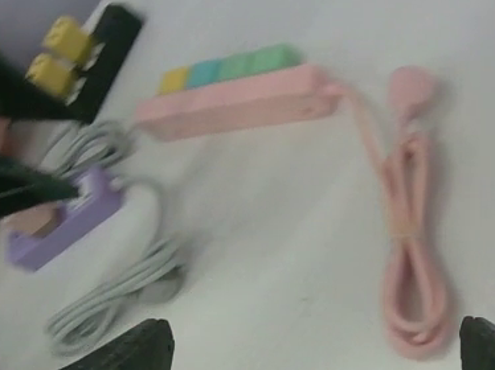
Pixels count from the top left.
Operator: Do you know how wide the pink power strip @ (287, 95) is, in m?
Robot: ~0.046 m
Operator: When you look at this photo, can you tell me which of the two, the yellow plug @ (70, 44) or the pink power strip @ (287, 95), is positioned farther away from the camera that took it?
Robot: The yellow plug
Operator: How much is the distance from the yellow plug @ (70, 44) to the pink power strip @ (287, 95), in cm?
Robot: ~35.1 cm
